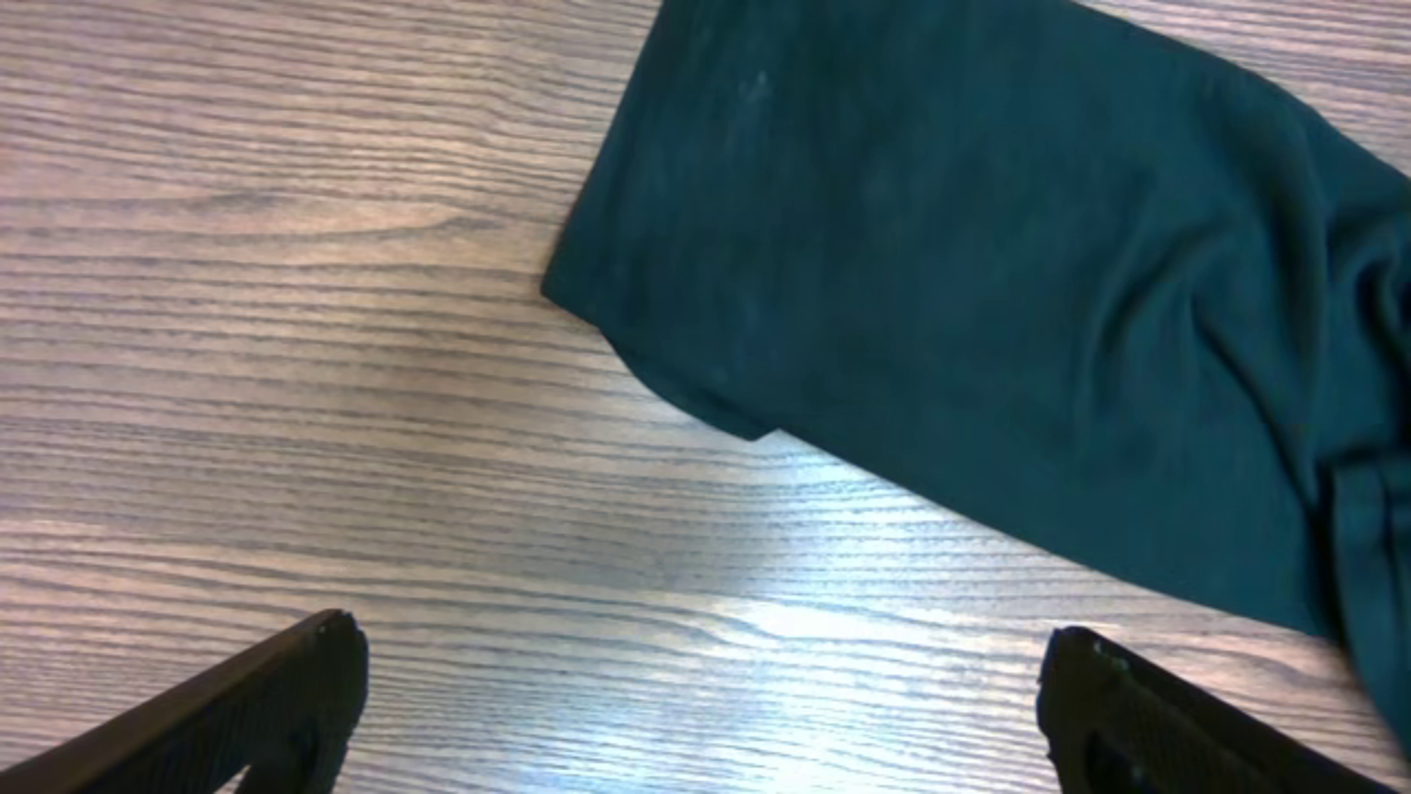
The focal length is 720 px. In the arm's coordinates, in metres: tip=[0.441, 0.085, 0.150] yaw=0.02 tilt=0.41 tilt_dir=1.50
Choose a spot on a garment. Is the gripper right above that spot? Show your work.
Garment: at (977, 243)
Where the gripper would land: (687, 474)
Offset right in the picture ≈ 0.100 m
Offset up in the picture ≈ 0.080 m
Picture right, in the arm's axes = (cos(yaw), sin(yaw)) = (cos(0.02), sin(0.02)) = (1.000, 0.020)
Picture up, in the arm's axes = (-sin(yaw), cos(yaw)) = (-0.020, 1.000)
Move = offset right × picture right + offset up × picture up = 0.100 × (1.000, 0.020) + 0.080 × (-0.020, 1.000) = (0.098, 0.082) m
Target = tip + move = (0.441, 0.085) + (0.098, 0.082) = (0.539, 0.167) m
Length of the move = √(0.098² + 0.082²) = 0.128 m
Lined up (within 0.02 m)? 0.128 ≥ 0.02, so no
